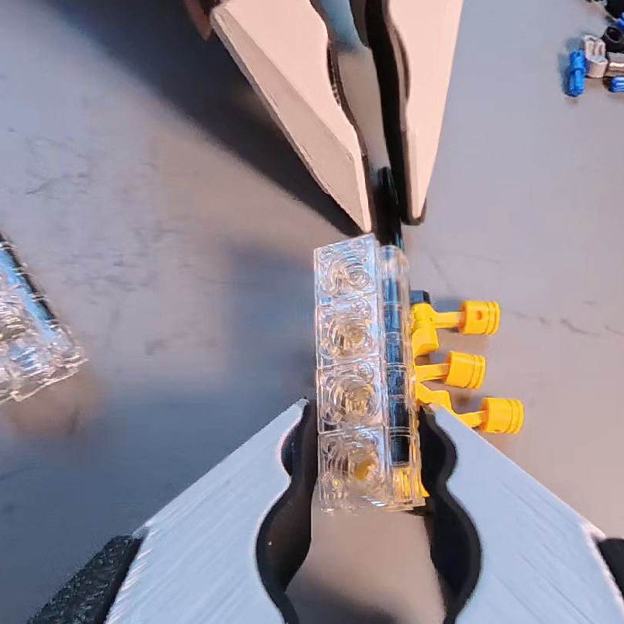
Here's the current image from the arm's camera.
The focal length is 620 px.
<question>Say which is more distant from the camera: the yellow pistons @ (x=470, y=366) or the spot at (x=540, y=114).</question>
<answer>the spot at (x=540, y=114)</answer>
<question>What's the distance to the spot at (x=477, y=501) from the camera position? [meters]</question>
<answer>0.097 m</answer>
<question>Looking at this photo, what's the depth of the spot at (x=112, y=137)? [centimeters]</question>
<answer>20.8 cm</answer>
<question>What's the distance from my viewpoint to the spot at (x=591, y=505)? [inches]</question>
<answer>6.4 in</answer>
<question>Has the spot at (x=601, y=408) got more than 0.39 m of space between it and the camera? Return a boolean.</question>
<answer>false</answer>
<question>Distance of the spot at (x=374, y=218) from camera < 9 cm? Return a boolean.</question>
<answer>false</answer>
